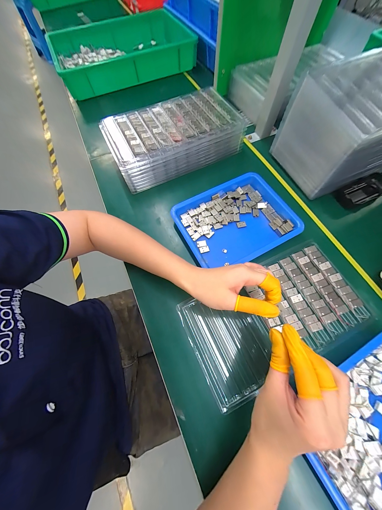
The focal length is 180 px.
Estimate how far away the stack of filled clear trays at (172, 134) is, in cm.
42.8
